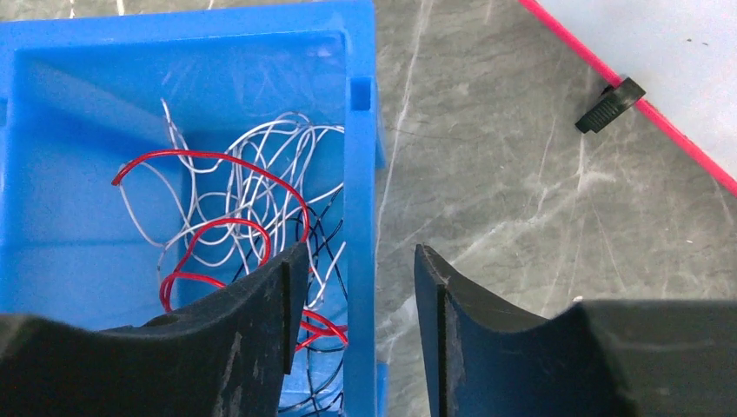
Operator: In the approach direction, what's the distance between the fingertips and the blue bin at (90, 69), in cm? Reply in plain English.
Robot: The approach-axis offset between the TCP and the blue bin is 6.5 centimetres.
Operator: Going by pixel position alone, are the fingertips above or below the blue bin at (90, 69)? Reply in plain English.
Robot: In the image, the fingertips are below the blue bin at (90, 69).
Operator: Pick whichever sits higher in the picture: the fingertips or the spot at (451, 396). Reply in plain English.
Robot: In the picture, the fingertips appear higher than the spot at (451, 396).
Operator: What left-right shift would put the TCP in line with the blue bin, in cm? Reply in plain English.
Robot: The horizontal offset in the image from the tool tip to the blue bin is 11.6 centimetres to the left.
